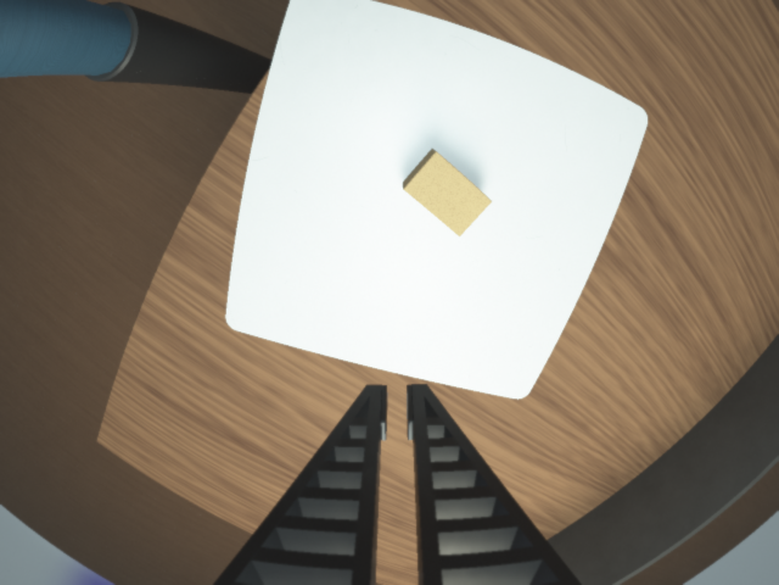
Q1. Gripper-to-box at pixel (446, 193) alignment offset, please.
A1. 4.4 centimeters to the right and 2.1 centimeters up

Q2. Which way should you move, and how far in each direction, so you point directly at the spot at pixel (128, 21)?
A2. 26.9 centimeters to the left and 21.6 centimeters up

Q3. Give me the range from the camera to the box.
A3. 34.4 centimeters

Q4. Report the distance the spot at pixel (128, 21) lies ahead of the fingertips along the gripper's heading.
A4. 26.7 centimeters

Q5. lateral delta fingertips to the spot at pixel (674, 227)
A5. 32.9 centimeters to the right

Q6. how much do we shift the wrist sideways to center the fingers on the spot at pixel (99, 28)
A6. 26.6 centimeters to the left

